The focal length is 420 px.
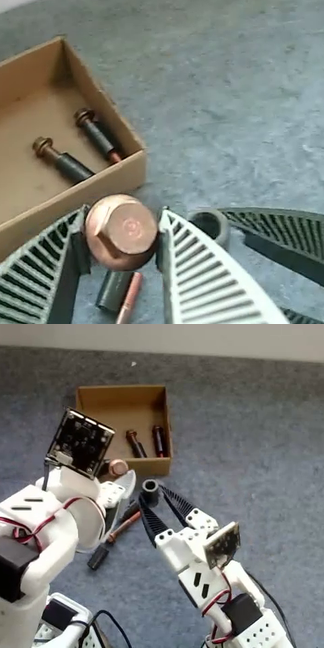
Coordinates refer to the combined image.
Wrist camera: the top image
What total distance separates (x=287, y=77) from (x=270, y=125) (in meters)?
0.060

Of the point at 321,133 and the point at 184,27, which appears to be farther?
the point at 184,27

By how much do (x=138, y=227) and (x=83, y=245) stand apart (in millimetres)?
16

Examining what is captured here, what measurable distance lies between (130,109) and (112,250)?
0.296m

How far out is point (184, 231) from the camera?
0.118m

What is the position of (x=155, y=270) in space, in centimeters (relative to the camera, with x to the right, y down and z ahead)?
(-0.5, 8.4, 32.4)

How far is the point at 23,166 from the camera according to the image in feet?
1.181

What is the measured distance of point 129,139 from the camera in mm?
334

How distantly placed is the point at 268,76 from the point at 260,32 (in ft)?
0.199

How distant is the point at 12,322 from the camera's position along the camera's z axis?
0.277 feet

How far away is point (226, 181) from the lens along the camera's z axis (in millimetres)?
366

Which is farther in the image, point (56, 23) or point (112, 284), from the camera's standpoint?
point (56, 23)

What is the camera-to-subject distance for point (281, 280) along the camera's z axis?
0.327m

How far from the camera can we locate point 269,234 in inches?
7.07

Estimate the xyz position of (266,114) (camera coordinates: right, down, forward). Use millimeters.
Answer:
(96, -44, 403)

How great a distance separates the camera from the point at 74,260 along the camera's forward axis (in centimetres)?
11.4

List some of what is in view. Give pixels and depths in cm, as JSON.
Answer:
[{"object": "box", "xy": [48, 210], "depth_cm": 29.5}, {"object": "copper bolt", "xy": [122, 234], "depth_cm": 11.6}]

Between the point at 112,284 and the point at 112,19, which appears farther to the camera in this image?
the point at 112,19
